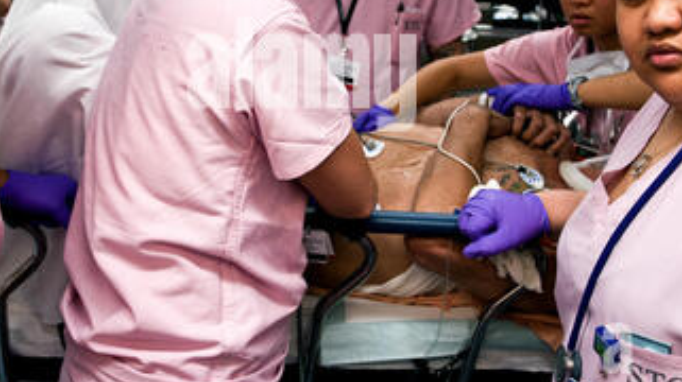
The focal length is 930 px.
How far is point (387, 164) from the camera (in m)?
1.694
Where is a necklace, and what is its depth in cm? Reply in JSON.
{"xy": [661, 147], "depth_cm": 113.8}
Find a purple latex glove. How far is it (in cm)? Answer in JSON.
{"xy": [500, 221], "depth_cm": 139.5}
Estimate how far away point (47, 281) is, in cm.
166.3
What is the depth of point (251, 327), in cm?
128.4
